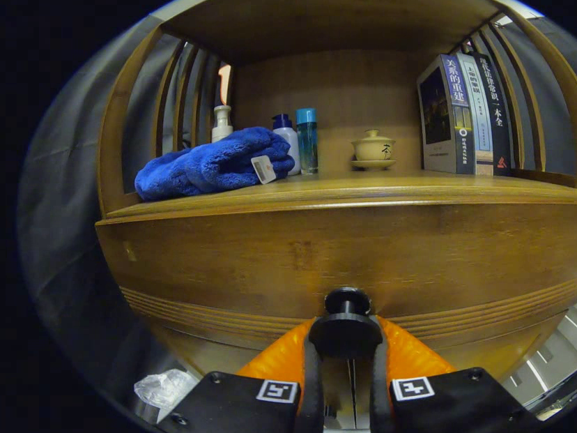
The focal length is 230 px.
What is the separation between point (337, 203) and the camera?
142mm

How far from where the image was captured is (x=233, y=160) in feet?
0.745

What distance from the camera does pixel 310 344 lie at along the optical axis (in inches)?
4.24

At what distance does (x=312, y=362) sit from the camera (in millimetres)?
90

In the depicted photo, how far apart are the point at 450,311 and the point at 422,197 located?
0.361 ft

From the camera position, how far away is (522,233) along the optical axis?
0.342 ft

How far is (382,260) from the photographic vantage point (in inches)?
5.56

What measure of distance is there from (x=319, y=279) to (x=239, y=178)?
142mm

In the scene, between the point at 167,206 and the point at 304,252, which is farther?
the point at 167,206

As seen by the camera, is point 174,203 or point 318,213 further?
point 174,203

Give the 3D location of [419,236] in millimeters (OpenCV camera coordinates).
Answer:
(85, 15, 131)

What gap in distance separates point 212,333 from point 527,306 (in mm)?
312

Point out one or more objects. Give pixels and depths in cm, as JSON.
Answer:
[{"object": "lidded teacup", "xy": [373, 148], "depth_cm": 37.5}, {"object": "blue towel", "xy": [210, 167], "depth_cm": 19.7}]

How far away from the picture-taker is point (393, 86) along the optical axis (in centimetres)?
40.7

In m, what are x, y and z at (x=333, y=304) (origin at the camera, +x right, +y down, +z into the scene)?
(0.029, 0.070, 0.146)

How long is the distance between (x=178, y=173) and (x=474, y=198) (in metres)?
0.260

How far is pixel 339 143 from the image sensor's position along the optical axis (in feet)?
1.582

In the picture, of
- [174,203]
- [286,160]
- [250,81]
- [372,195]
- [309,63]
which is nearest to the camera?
[372,195]
